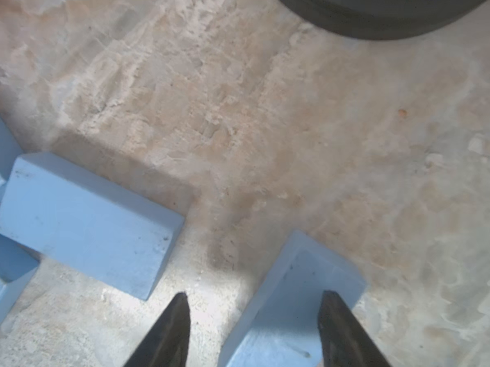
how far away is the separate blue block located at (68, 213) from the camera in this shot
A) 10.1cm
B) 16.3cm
A
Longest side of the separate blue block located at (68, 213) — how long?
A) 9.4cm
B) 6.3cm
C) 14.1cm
B
